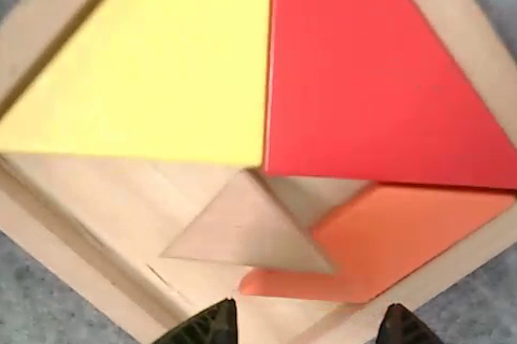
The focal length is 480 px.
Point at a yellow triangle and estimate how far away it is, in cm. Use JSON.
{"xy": [159, 77], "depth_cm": 11.2}
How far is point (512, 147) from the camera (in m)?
0.117
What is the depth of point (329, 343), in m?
0.145
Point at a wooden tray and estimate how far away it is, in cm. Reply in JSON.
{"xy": [95, 218], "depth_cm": 13.4}
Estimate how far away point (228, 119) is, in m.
0.115
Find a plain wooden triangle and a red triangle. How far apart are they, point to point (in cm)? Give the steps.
Plain wooden triangle: pixel (245, 228), depth ~ 12.8 cm
Red triangle: pixel (374, 102), depth ~ 11.3 cm
Gap across the image ~ 4.2 cm
Depth gap = 12.8 - 11.3 = 1.5 cm
Total distance = sqrt(gap across the image**2 + depth gap**2) = sqrt(4.2**2 + 1.5**2) = 4.5 cm
